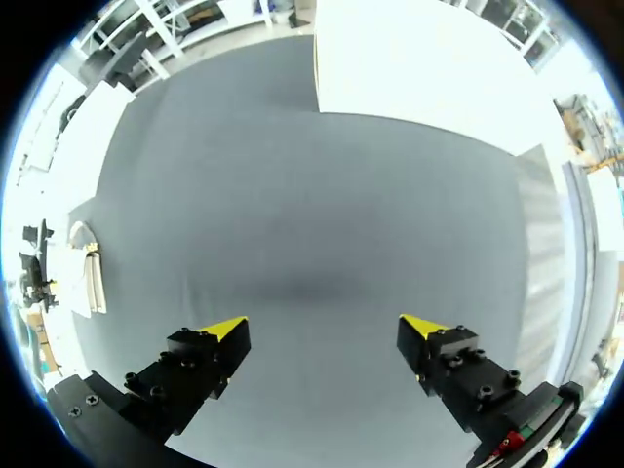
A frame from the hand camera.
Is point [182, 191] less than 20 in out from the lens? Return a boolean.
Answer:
true
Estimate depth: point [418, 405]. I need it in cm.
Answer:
about 20.5 cm
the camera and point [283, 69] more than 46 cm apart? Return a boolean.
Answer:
false
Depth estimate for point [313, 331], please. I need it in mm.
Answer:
about 223 mm
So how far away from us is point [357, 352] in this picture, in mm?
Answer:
about 219 mm
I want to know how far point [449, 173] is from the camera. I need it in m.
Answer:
about 0.236 m
